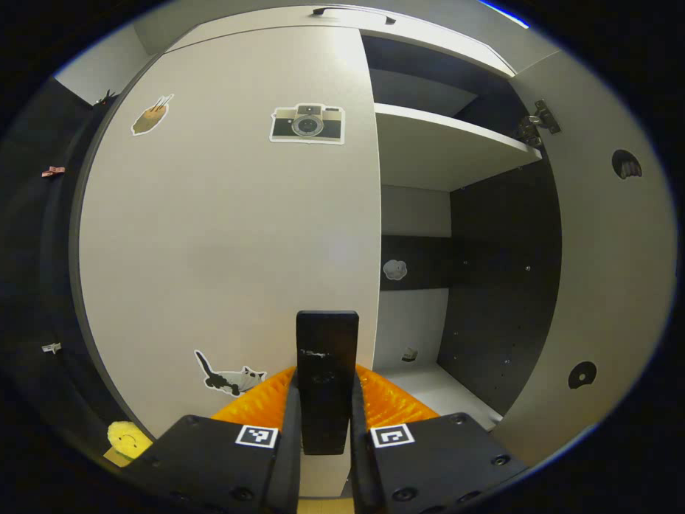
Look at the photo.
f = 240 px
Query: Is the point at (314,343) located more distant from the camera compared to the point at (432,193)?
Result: No.
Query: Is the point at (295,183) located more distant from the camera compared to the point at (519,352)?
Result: No.
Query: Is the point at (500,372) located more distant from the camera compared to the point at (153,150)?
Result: Yes.
